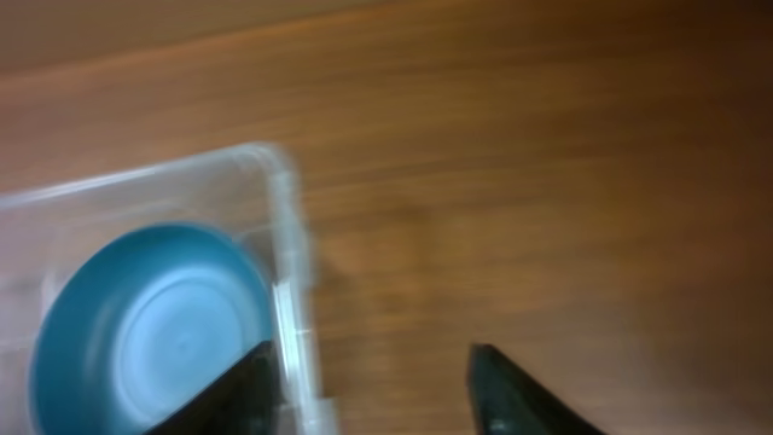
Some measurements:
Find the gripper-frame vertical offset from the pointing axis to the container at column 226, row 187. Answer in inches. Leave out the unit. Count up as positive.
-3.0
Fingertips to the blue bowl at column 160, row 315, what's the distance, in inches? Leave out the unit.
13.8
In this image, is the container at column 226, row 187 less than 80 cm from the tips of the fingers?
Yes.
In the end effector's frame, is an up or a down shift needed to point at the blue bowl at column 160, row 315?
down
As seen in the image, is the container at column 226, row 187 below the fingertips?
No.
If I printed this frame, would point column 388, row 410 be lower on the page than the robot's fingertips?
Yes.
